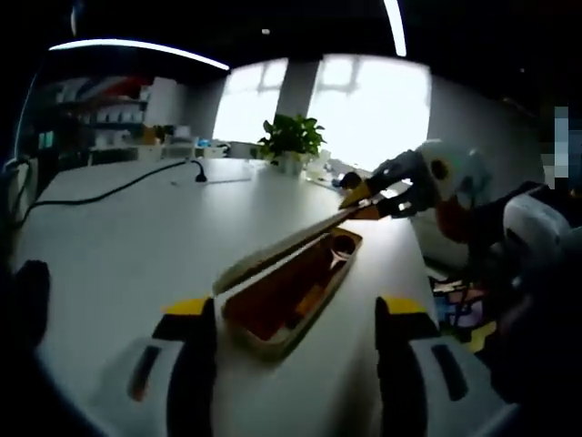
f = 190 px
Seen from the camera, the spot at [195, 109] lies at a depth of 152.1 in.
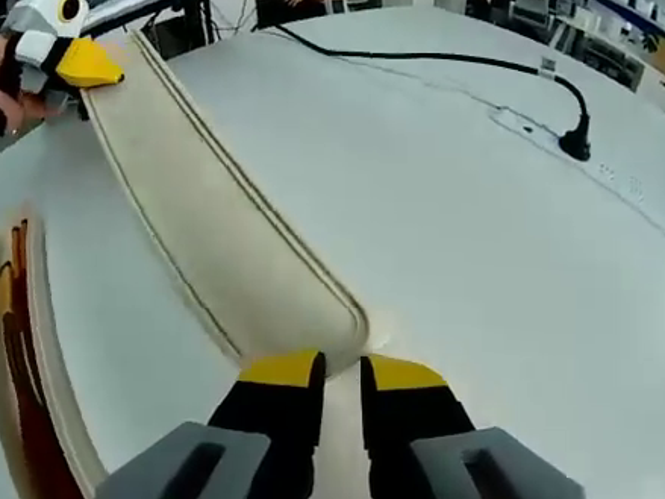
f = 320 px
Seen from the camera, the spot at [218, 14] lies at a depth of 55.1 in.
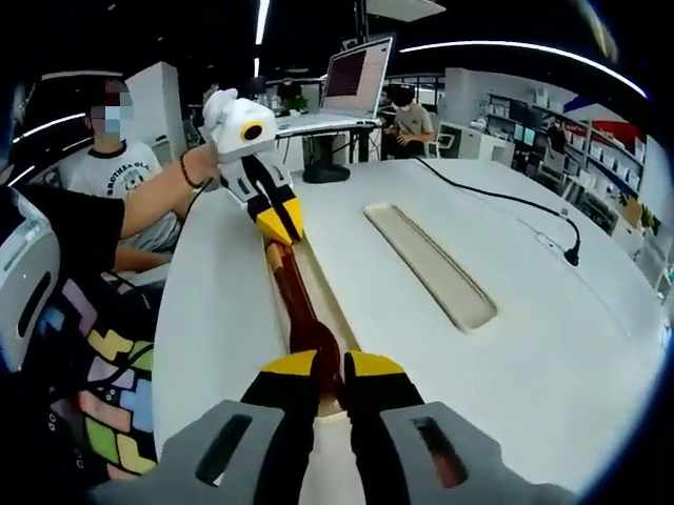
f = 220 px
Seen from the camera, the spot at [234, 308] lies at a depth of 7.7 in.
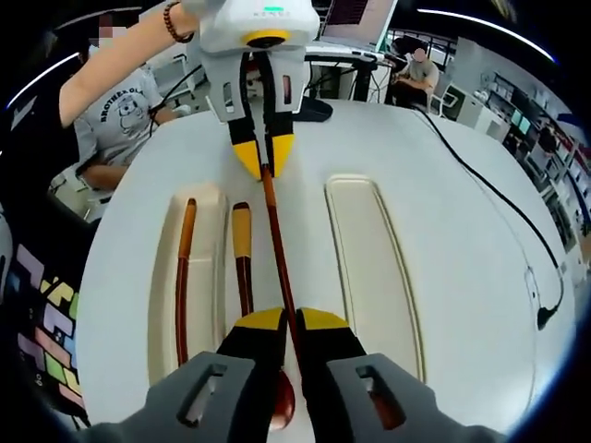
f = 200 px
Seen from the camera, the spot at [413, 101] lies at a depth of 54.6 in.
